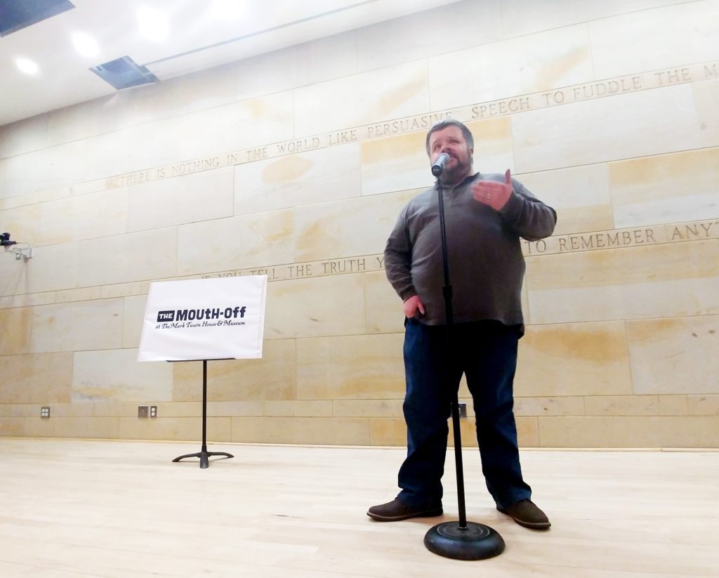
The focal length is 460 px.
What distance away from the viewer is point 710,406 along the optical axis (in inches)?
111

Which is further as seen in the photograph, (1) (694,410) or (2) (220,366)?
(2) (220,366)

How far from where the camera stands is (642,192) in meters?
3.11

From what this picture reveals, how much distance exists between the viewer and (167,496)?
2.03 meters

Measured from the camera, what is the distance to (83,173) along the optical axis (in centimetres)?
471

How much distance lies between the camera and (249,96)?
4219 mm

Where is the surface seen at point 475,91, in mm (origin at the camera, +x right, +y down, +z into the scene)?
(889, -1519, 3574)

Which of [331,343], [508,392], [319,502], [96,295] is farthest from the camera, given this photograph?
[96,295]

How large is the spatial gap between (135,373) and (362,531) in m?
3.27

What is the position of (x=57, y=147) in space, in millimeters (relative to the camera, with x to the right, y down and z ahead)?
(-3178, -1487, 4891)

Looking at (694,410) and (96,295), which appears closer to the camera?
(694,410)

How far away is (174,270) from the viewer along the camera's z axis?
4.12m

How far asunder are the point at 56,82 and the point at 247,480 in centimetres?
442

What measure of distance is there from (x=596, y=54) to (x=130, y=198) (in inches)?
163

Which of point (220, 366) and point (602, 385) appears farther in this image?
point (220, 366)

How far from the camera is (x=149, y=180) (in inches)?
173

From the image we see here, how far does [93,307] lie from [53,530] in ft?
10.4

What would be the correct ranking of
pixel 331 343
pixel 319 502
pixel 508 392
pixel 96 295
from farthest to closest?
pixel 96 295 > pixel 331 343 > pixel 319 502 > pixel 508 392

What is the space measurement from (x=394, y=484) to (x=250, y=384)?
1884 mm

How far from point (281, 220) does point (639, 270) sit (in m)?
2.67

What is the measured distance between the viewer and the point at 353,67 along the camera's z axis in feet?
12.9

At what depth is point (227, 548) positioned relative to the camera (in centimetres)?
138

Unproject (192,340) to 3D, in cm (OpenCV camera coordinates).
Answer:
(-103, 32, 287)
